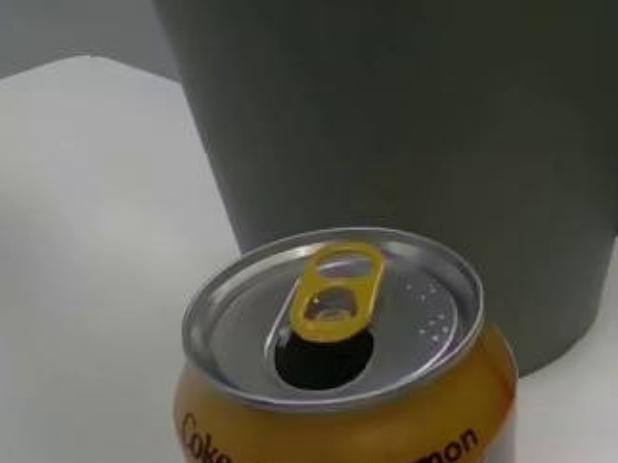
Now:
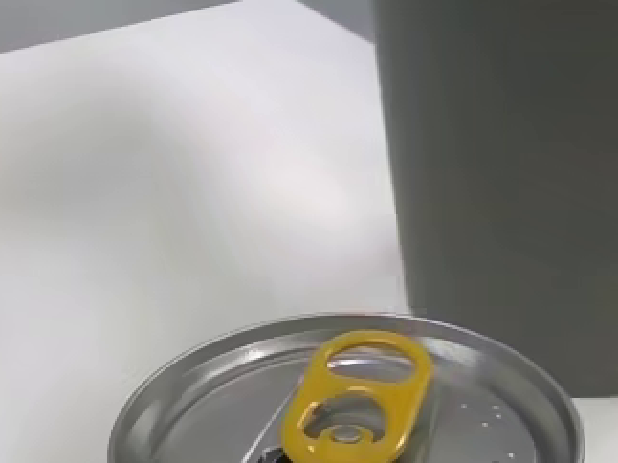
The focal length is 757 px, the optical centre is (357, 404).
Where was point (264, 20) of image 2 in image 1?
[61, 78]
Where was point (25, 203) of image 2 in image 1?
out of view
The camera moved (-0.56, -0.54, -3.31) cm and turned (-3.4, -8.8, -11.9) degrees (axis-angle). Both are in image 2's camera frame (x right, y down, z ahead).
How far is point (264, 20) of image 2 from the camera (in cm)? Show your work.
Match in image 1: (61, 78)
Lens distortion: small
With the camera's turn undone = (61, 78) rotated by (3.4, 8.8, 11.9) degrees = (257, -4)
Shift in y = -4 - 20 = -24 px
Pixels from centre = -4 - 404 = -408 px
Depth = (focal length * move down - pixels from centre * move ahead) / shift = (757 * (-0.54) - (-408) * (-3.31)) / (-24) = (-408.78 - 1350.48) / (-24) = -1759.26 / (-24) = 73.3 cm
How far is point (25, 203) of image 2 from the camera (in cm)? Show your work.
Match in image 1: out of view, so can't triangulate
Depth by eye: about 48.6 cm
